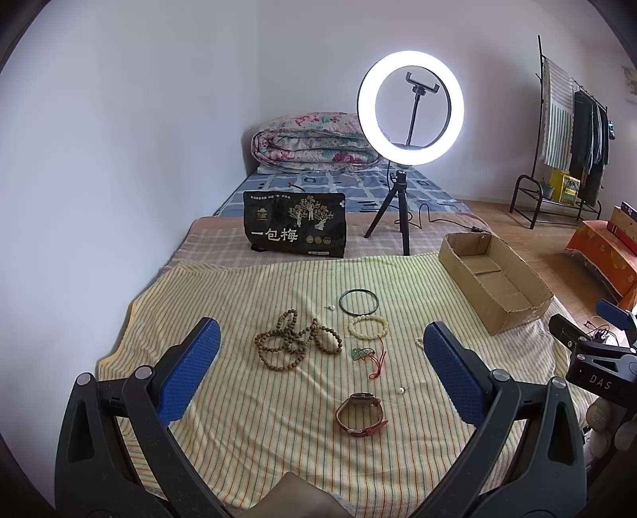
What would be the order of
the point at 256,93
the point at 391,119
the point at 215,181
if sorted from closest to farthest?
the point at 215,181
the point at 256,93
the point at 391,119

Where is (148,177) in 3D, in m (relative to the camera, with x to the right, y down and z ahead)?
(-0.389, -0.167, 0.443)

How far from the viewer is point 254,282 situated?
478mm

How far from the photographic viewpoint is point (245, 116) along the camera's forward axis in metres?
1.15

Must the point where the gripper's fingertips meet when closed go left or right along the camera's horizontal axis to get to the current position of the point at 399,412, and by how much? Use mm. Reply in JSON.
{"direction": "right", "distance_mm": 103}

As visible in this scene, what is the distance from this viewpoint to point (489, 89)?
4.326 feet

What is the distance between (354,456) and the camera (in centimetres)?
20.8

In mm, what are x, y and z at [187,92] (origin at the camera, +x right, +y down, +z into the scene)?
(-388, -468, 536)

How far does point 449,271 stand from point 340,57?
1.58 metres

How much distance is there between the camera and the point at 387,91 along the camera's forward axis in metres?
1.45

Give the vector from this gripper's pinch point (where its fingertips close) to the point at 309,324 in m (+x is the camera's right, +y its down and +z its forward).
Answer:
(-0.015, 0.085, 0.260)

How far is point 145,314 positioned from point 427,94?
2.02 meters

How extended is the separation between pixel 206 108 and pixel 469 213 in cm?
102.0

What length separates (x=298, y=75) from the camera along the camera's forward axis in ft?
4.39

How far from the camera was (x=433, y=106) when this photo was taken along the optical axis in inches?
58.37

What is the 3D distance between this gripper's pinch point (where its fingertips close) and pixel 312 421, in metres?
0.21

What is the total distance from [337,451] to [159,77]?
2.586ft

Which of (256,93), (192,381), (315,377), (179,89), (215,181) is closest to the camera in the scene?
(192,381)

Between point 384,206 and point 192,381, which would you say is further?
point 384,206

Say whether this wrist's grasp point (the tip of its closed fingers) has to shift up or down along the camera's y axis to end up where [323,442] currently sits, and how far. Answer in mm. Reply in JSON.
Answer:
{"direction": "down", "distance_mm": 191}

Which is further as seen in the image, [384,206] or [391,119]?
[391,119]

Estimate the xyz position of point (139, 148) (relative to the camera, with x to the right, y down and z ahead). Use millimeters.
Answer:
(-388, -223, 392)

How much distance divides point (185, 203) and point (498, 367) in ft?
2.74

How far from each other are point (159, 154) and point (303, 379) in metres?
0.58

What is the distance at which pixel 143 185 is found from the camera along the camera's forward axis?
42.6 cm

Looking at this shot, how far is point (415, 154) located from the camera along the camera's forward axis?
481 mm

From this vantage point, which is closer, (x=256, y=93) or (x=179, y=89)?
(x=179, y=89)
